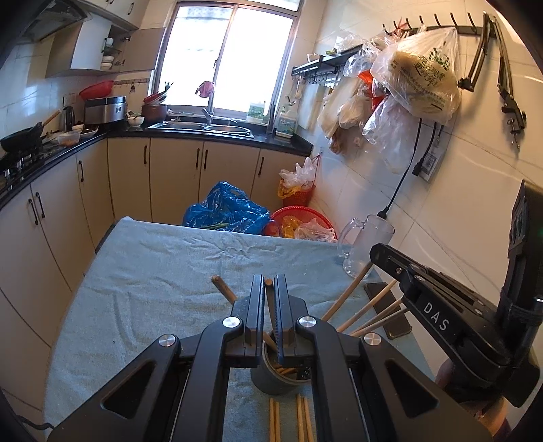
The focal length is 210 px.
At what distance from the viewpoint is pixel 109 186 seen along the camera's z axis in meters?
1.202

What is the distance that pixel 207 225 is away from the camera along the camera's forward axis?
784mm

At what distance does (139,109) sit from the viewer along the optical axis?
1360 mm

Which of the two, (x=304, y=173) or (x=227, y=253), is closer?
(x=227, y=253)

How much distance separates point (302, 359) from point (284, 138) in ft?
5.688

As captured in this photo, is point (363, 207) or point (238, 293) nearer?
point (238, 293)

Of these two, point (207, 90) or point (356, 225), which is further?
point (207, 90)

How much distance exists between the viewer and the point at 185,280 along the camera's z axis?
371 mm

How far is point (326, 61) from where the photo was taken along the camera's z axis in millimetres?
910

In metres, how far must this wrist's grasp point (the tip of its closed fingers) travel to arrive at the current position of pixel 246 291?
0.275

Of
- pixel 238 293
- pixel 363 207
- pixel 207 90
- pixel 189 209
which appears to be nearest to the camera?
pixel 238 293

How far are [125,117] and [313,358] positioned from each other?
1830 mm

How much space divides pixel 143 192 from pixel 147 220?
24.3 centimetres

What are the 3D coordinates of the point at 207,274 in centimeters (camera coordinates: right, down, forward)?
(-12.6, 9.6, 39.8)

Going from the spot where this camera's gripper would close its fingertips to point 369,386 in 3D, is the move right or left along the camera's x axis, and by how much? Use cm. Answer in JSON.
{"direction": "right", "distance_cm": 3.2}

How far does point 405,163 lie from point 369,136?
14.7 centimetres

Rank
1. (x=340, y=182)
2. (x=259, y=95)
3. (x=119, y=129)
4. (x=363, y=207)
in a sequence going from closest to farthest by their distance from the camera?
(x=363, y=207) → (x=340, y=182) → (x=119, y=129) → (x=259, y=95)

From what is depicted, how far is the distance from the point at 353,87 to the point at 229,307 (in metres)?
0.981

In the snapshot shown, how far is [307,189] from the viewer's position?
1.230m

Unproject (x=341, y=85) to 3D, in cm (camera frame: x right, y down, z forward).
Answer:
(37.8, -74.7, 87.3)

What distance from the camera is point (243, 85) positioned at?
155.3 centimetres

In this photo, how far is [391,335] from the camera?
34.8 cm

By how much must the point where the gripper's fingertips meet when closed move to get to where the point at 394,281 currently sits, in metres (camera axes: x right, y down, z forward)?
(0.133, 0.024, 0.058)

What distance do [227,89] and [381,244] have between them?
1.919 m

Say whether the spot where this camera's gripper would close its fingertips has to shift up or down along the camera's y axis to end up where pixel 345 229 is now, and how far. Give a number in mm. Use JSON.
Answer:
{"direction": "up", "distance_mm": 28}

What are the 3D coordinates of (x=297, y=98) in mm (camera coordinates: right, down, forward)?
(223, -1045, 1471)

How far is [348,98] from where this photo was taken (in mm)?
787
